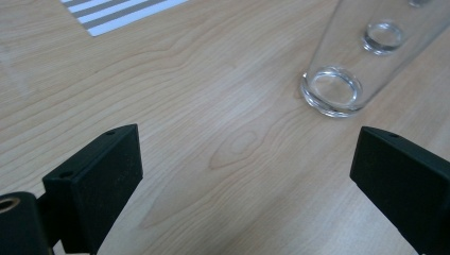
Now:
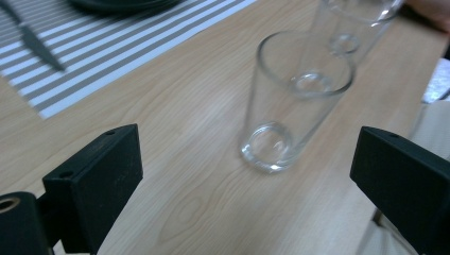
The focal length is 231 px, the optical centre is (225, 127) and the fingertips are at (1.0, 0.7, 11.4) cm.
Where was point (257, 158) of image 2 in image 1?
[319, 102]
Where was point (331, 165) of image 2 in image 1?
[404, 120]
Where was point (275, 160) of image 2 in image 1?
[339, 107]
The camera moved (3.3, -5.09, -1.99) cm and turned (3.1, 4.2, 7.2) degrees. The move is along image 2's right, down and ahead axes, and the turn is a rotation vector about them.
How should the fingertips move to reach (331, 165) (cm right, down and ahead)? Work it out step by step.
Same point in image 1: (404, 120)
Lens distortion: small
Corrected for the turn = (404, 120) rotated by (-3.1, -4.2, -7.2) degrees = (377, 112)
Disparity in y = 112 - 165 = -53 px
Pixels from centre = 112 - 127 = -15 px
Depth = (focal length * move down - pixels from centre * move ahead) / disparity = (231 * (-5.09) - (-15) * (-1.99)) / (-53) = (-1175.79 - 29.85) / (-53) = -1205.64 / (-53) = 22.7 cm
Right of the camera = (x - centre x) * depth / focal length = (331 - 225) * 22.7 / 231 = 10.4 cm
Down from the camera = (y - centre y) * depth / focal length = (165 - 127) * 22.7 / 231 = 3.7 cm
Offset = (right, down, depth) - fingertips = (10.4, 3.7, 22.7) - (1.0, 0.7, 11.4) = (9.4, 3.0, 11.3) cm
Between the fingers? no
